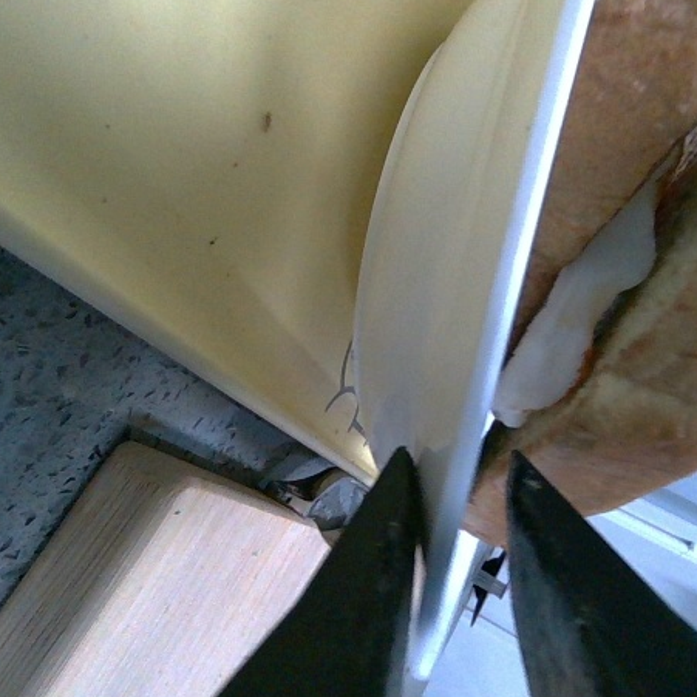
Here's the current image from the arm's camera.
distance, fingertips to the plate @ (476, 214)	4 centimeters
